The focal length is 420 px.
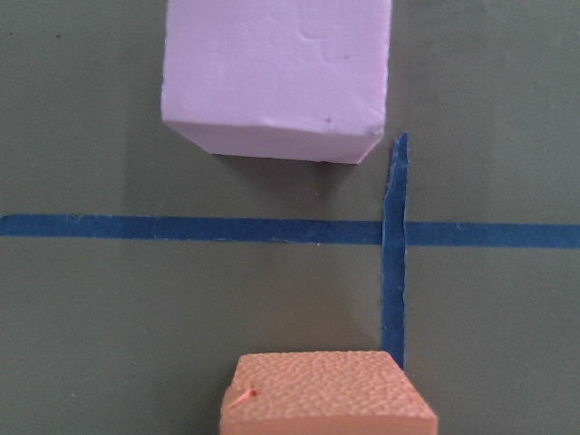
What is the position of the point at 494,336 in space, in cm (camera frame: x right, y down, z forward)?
(8.4, 4.8, 17.3)

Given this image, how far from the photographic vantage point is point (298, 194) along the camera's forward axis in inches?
6.92

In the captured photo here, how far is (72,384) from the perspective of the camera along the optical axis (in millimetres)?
179

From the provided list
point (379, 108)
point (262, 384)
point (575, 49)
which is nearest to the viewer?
point (379, 108)

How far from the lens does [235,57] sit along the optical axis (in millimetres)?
117

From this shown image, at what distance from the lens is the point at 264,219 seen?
6.93 inches

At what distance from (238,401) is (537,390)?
0.416 ft

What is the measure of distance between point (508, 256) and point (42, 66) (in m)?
0.212

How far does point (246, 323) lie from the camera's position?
177 millimetres

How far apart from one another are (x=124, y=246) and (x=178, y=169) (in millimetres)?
40

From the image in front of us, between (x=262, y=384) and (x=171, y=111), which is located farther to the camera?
(x=262, y=384)

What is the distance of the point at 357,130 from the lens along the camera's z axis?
11.6cm

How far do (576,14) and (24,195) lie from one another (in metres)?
0.243

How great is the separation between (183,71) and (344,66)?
0.045 metres

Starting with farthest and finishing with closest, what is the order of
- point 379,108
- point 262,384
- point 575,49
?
point 575,49 → point 262,384 → point 379,108

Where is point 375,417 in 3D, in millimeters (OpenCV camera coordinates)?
(24, 55, 116)

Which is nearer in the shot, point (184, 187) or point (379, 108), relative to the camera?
point (379, 108)

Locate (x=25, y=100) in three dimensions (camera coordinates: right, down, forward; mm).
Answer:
(-113, -51, 180)

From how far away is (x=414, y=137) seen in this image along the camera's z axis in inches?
6.86

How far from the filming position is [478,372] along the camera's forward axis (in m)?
0.173

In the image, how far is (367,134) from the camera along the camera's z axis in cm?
11.6

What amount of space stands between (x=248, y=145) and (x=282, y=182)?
33 mm
